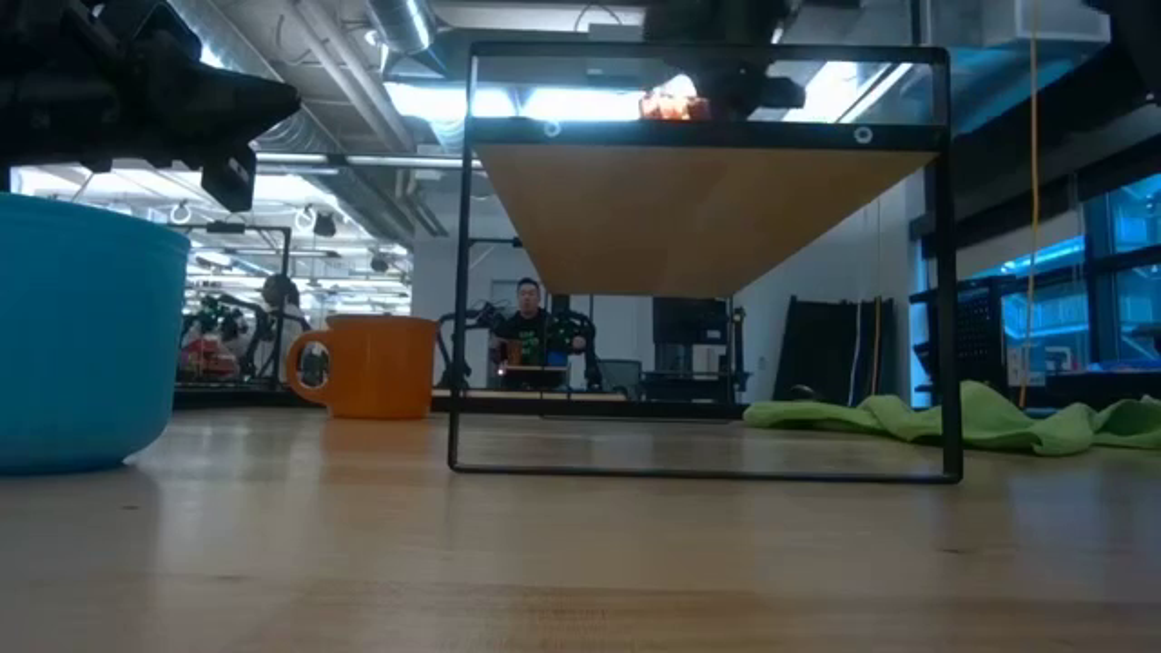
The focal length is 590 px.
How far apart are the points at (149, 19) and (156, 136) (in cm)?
7.6
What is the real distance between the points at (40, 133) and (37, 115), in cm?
1.1
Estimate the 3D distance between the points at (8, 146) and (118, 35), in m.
0.097
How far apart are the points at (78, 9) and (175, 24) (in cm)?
10.5
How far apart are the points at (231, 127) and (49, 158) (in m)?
0.118
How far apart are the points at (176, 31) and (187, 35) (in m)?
0.010
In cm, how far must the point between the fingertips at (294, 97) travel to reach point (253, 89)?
2.4
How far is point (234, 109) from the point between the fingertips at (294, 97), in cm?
3.7
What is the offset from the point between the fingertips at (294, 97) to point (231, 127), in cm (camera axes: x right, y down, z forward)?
-4.2, 2.0, 0.0
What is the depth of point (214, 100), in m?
0.369
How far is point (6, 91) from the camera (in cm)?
36.0
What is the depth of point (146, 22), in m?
0.389
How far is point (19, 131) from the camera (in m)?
0.365
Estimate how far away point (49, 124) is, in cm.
35.8
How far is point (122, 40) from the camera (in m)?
0.370
